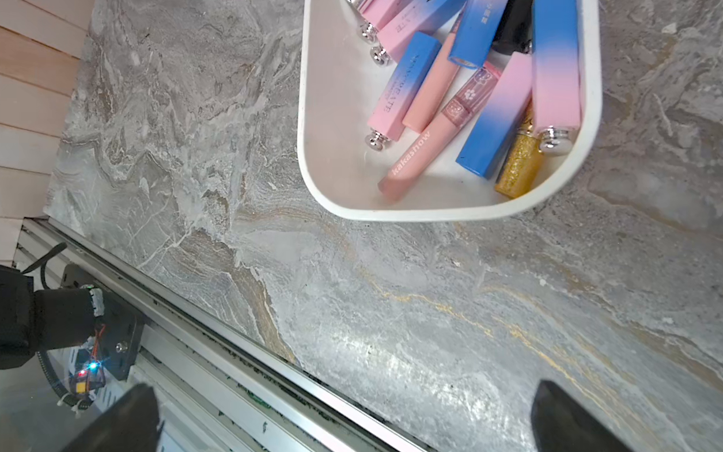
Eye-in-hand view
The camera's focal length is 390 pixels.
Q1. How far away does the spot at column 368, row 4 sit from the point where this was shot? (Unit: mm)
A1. 277 millimeters

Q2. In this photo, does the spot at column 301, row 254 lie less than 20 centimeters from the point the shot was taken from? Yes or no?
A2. no

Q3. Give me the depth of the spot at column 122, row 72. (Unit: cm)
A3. 52.5 centimeters

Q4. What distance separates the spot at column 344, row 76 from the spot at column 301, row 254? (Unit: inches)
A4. 5.5 inches

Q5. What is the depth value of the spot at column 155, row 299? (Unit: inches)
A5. 16.9 inches

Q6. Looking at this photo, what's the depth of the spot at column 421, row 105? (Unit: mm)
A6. 259 millimeters

